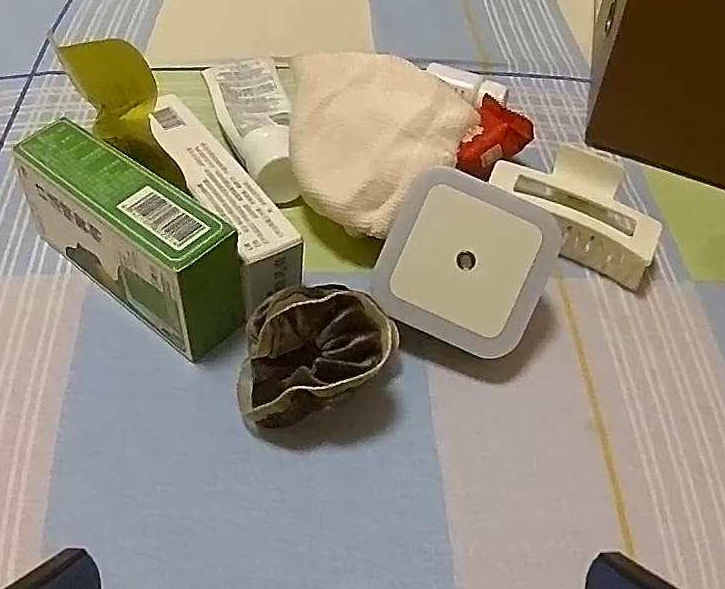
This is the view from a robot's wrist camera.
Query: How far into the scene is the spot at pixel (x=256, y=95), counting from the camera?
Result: 415 mm
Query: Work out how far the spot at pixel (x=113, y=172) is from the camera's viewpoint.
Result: 293 mm
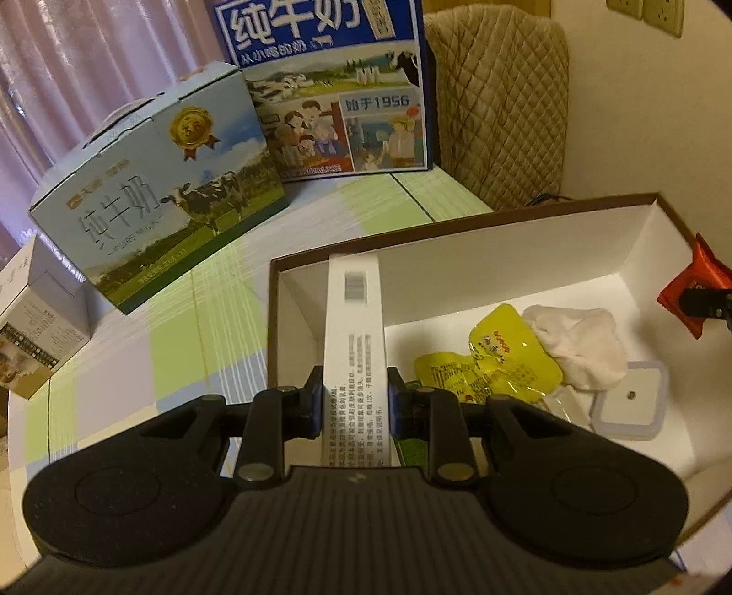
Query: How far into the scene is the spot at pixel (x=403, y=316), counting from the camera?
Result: 308 mm
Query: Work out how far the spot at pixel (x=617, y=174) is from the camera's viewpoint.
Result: 581 mm
